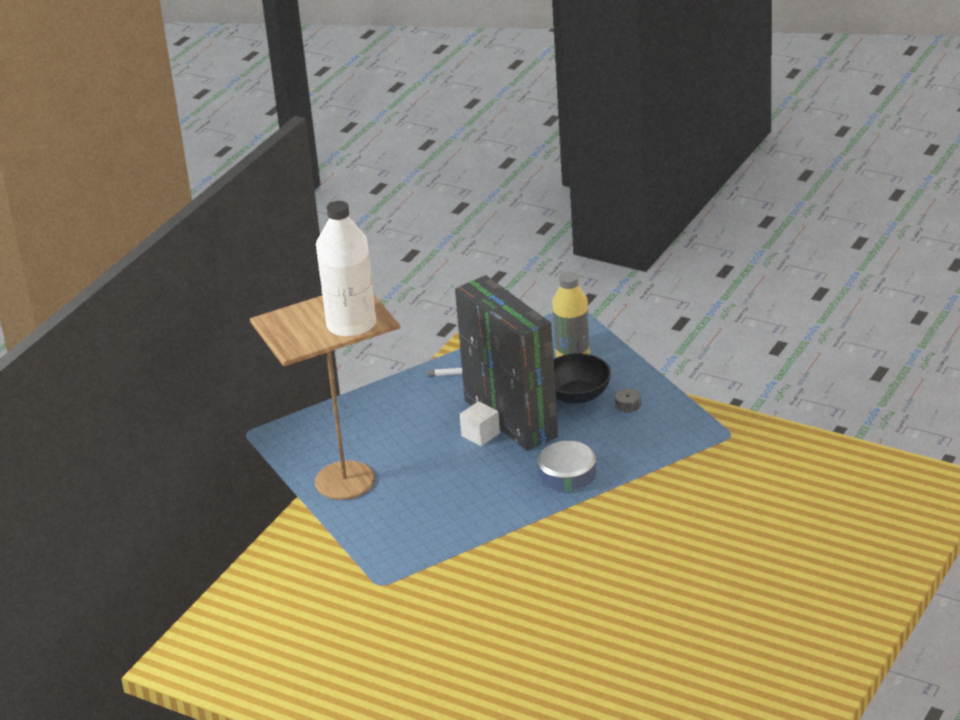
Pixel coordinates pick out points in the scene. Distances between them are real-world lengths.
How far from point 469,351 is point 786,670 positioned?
0.745m

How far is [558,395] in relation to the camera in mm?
3489

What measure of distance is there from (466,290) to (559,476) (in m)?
0.317

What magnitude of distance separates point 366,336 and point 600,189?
2.319 metres

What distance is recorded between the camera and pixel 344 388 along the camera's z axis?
5.208 m

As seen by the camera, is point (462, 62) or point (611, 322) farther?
point (462, 62)

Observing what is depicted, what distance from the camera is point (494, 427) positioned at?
3455 millimetres

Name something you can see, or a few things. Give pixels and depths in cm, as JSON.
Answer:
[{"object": "box", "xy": [507, 361], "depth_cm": 337.1}, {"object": "can", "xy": [566, 466], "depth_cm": 333.6}]

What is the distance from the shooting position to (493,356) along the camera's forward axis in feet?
11.164

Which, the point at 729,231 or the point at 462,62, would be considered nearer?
the point at 729,231

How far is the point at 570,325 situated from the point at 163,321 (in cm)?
62.7

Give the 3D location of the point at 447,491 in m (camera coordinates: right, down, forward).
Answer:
(-0.047, 0.192, 3.363)

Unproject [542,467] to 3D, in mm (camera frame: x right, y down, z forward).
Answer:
(91, 156, 3341)

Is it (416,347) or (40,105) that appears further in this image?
(416,347)

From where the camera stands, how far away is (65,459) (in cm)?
329.0

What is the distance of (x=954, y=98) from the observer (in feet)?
20.039

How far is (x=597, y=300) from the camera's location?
5432 mm

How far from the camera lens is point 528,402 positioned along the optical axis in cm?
338.2
